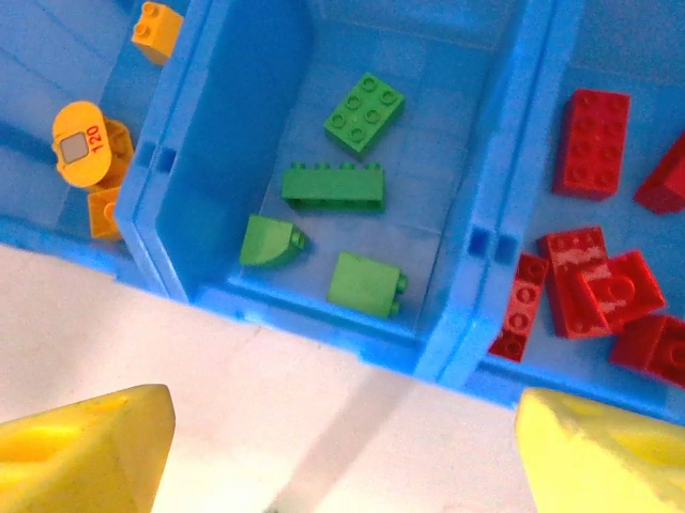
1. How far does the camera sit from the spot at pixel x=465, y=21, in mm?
273 millimeters
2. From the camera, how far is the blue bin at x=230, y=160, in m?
0.239 meters
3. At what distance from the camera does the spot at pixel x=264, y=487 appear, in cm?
27.4 centimeters
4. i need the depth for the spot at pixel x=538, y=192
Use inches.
10.8 inches
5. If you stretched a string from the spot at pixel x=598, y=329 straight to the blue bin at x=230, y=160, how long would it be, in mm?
229 millimeters
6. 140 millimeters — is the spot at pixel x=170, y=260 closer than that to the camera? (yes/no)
no
